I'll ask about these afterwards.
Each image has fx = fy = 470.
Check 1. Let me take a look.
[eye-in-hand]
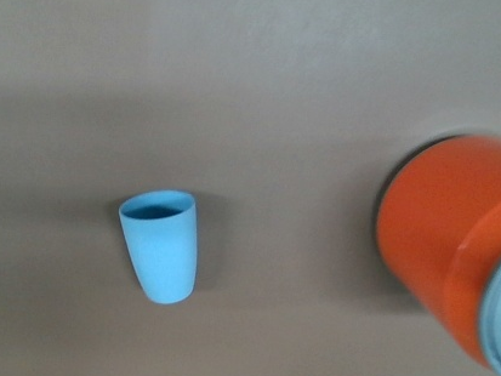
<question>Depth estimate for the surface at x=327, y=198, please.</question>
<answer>It's 53 centimeters away.</answer>
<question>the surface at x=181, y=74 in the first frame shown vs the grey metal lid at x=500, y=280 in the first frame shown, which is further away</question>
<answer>The surface at x=181, y=74 in the first frame shown is the farther one.</answer>
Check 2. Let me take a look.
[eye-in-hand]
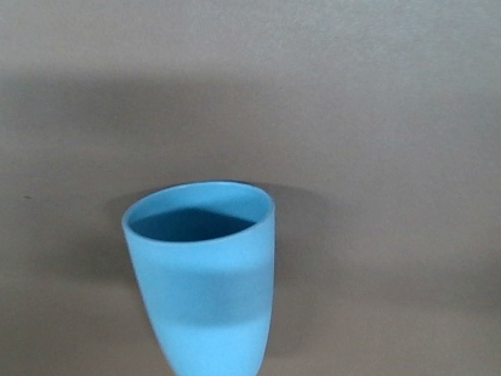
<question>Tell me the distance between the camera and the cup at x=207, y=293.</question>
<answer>About 23 centimeters.</answer>
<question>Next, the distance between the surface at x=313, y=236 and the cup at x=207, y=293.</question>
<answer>Roughly 9 centimeters in a straight line.</answer>
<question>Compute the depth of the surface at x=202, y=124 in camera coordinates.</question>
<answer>Its depth is about 27 centimeters.</answer>
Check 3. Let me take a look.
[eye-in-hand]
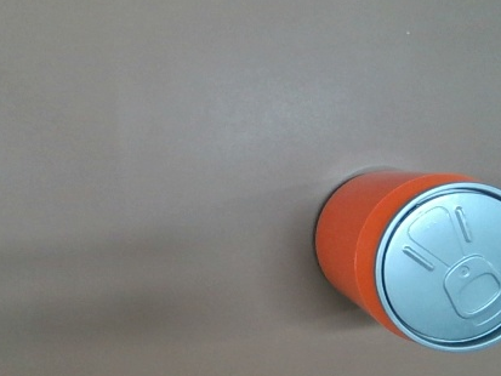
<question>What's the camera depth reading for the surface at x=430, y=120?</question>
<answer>I'd say 66 centimeters.</answer>
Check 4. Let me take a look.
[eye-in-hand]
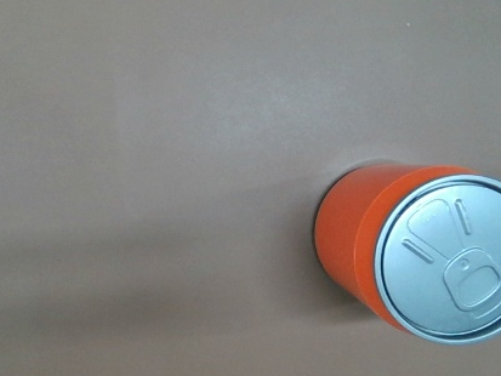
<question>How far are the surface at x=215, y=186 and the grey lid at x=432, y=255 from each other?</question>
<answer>About 29 centimeters, straight-line.</answer>
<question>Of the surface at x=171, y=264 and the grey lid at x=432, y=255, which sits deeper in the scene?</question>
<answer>Farther: the surface at x=171, y=264</answer>
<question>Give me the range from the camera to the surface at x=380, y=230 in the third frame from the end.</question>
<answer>Estimated at 29 centimeters.</answer>
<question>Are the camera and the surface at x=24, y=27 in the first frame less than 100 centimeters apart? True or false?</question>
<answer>True</answer>
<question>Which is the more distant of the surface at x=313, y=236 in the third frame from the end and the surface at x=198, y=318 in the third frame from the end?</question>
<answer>The surface at x=313, y=236 in the third frame from the end sits farther back.</answer>
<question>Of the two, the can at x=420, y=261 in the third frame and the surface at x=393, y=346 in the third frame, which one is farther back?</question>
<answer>The surface at x=393, y=346 in the third frame is deeper.</answer>
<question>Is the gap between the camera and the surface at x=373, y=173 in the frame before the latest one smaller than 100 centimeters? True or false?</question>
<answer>True</answer>
